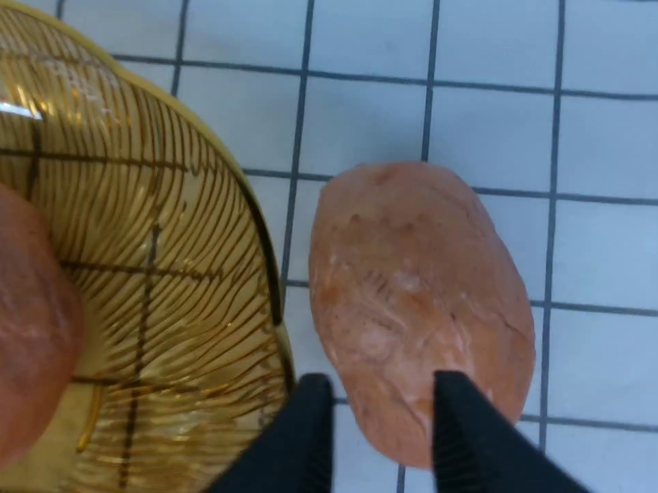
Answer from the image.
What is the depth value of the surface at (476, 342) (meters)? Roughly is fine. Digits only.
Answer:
0.16
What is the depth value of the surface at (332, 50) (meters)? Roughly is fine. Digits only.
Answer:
0.23
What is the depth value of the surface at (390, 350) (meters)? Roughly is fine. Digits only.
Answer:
0.16
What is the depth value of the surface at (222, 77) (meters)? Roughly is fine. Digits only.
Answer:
0.24
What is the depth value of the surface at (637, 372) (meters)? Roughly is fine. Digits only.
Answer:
0.21
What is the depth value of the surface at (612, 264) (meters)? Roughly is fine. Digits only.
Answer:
0.22
